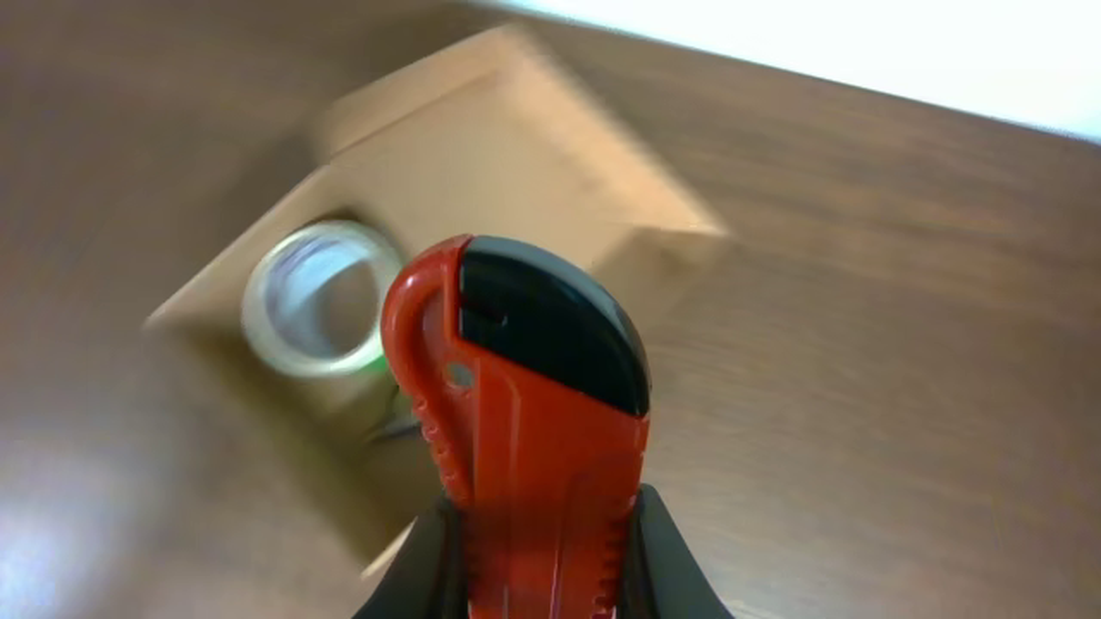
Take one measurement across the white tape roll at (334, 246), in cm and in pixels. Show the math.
Real span ≈ 9.1 cm
Opposite edges: (303, 375), (333, 222)
Span in the image = √((333 − 303)² + (375 − 222)²) = 156 px
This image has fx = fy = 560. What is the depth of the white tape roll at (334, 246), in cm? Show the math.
Depth = focal length × real span ÷ span in the image = 560 × 9.1 ÷ 156 = 32.7 cm
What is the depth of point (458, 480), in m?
0.080
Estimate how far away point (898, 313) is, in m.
0.406
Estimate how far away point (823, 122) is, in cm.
43.2
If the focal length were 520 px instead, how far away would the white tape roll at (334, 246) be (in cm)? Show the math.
Depth = focal length × real span ÷ span in the image = 520 × 9.1 ÷ 156 = 30.3 cm
